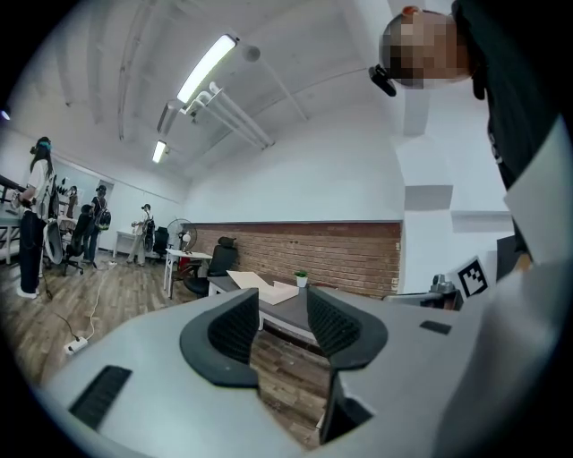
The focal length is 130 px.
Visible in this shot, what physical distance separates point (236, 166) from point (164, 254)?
12.297ft

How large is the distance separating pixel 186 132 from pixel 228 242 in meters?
2.633

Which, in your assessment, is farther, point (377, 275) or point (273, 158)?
point (273, 158)

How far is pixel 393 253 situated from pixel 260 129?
7.878 ft

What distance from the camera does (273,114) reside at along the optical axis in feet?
6.041

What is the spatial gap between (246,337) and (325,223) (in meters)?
1.456

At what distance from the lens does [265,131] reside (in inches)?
87.22

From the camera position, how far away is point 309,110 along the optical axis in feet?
5.617

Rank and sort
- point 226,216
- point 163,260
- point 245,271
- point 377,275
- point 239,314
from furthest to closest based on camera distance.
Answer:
1. point 163,260
2. point 226,216
3. point 245,271
4. point 377,275
5. point 239,314

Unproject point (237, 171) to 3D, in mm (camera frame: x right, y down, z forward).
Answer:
(-964, -1114, 2522)

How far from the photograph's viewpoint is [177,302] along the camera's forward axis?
1.640 meters

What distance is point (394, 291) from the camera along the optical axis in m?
0.935

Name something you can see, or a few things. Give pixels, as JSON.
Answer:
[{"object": "cream box", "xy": [260, 285]}]

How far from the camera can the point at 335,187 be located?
1339 mm

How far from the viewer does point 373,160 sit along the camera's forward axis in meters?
1.154

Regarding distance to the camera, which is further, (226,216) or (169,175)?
(169,175)

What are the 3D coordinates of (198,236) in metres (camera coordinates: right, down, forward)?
(-2.313, 0.270, 3.210)

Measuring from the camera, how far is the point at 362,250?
3.894ft
